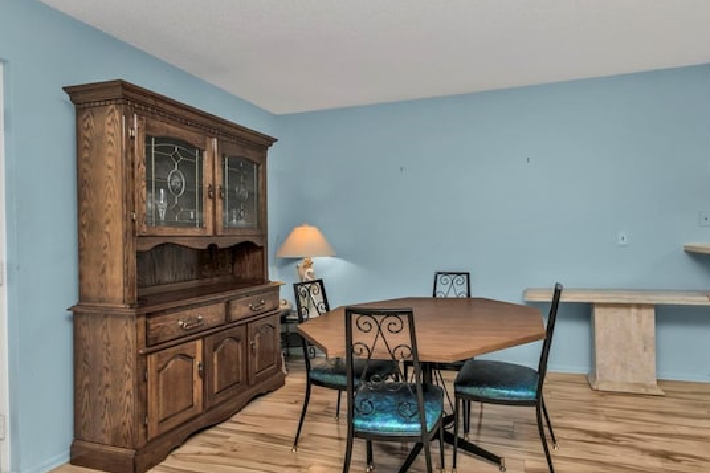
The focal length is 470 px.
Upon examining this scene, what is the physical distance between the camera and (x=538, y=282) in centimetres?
401

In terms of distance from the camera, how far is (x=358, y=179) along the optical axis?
4.57m

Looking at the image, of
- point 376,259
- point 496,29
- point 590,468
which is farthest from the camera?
point 376,259

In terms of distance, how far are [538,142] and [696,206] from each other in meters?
1.27

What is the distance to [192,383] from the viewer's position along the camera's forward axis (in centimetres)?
271

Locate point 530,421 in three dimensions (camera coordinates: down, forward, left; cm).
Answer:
(117, 293, -111)

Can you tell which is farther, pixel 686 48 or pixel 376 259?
pixel 376 259

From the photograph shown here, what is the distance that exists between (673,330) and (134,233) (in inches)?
156

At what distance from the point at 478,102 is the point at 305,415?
2.97 meters

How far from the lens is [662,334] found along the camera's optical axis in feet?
12.2

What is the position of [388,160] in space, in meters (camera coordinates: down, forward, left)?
(-0.71, 4.46, -0.32)

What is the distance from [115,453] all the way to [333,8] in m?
2.58

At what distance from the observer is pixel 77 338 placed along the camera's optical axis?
250 cm

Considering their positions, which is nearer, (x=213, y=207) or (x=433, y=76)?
(x=213, y=207)

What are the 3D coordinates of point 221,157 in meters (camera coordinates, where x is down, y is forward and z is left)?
(-0.52, 3.12, 0.88)

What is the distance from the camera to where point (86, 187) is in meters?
2.49

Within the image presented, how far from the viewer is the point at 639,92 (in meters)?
3.75

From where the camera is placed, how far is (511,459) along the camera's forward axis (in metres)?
2.44

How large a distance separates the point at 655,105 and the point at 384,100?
2.19m

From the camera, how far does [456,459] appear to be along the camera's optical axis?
240 cm

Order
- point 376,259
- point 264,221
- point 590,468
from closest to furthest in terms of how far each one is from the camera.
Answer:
point 590,468, point 264,221, point 376,259

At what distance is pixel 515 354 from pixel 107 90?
3.61 m
